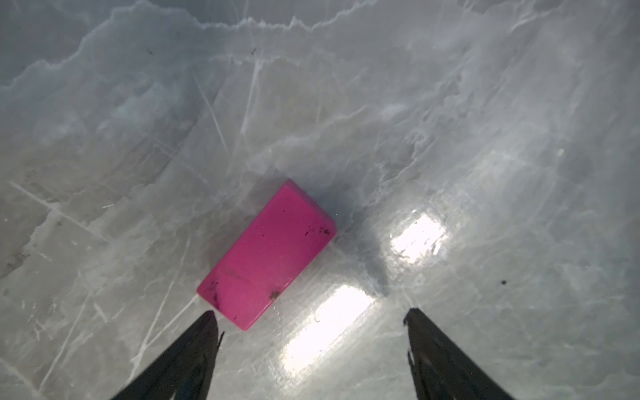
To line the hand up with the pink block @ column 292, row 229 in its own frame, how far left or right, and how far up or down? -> left by 0.009 m; up by 0.035 m
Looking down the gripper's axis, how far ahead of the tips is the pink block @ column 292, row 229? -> 0.013 m
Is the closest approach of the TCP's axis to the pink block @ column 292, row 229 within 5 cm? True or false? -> true
